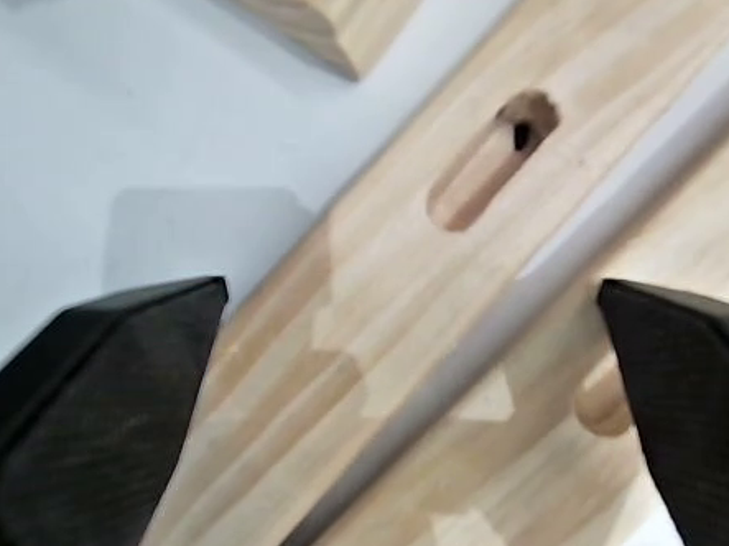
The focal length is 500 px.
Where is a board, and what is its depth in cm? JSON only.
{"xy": [348, 328], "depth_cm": 10.3}
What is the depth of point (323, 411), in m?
0.102
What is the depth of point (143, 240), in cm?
12.1
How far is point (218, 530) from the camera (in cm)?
10.2
